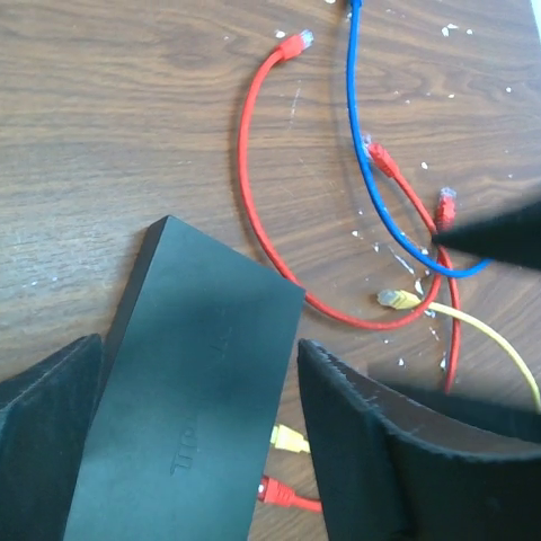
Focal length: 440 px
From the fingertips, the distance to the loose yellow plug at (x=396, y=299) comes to 23.3 cm.
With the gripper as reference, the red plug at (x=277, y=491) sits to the right.
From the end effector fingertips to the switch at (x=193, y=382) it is 7.7 cm.
